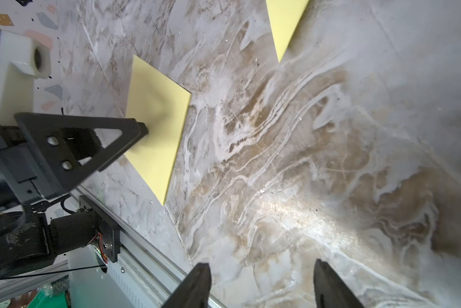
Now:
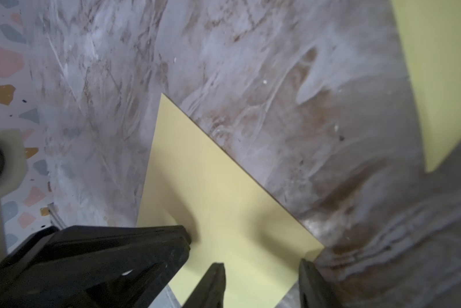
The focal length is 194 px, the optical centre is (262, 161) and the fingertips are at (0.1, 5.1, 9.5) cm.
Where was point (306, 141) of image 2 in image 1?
[244, 69]
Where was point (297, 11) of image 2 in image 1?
[241, 3]
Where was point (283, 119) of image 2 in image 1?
[234, 59]
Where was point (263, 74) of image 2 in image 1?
[225, 36]
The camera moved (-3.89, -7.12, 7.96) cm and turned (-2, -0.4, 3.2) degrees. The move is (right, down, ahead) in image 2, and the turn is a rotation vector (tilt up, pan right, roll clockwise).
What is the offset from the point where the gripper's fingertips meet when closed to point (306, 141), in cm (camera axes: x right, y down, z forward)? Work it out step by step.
Match in image 1: (244, 69)
Lens distortion: small, but non-square pixels can throw off triangulation
Depth ≈ 8.7 cm
Right of the camera = (x − centre x) × depth / focal length = (306 − 262) × 8.7 / 194 = 2.0 cm
Down from the camera = (y − centre y) × depth / focal length = (141 − 161) × 8.7 / 194 = -0.9 cm
Offset = (right, down, depth) − fingertips = (2.0, -0.9, 8.7) − (0.1, 5.1, 9.5) = (1.9, -6.0, -0.8) cm
Is that point where the fingertips would close? no
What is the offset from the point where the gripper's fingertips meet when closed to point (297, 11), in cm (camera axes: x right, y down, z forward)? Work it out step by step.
Match in image 1: (241, 3)
Lens distortion: small
With the camera's turn undone = (241, 3) rotated by (2, 0.4, -3.2) degrees = (233, -7)
Parallax in x = 233 − 297 = -64 px
Pixels from centre = 233 − 262 = -29 px
Depth = (focal length × move right − pixels from centre × move ahead) / parallax = (194 × (-3.89) − (-29) × 7.96) / (-64) = (-754.66 − (-230.84)) / (-64) = -523.82 / (-64) = 8.2 cm
Right of the camera ≈ 1.5 cm
Down from the camera ≈ -5.9 cm
Offset = (right, down, depth) − fingertips = (1.5, -5.9, 8.2) − (0.1, 5.1, 9.5) = (1.4, -11.0, -1.3) cm
Is that point where the fingertips would close? no
